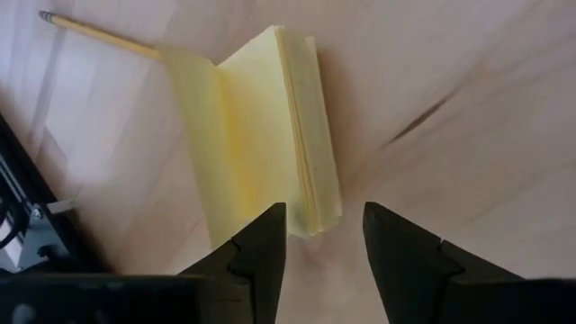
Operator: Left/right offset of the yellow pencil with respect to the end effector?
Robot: 0.195 metres left
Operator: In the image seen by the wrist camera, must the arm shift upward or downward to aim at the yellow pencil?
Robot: up
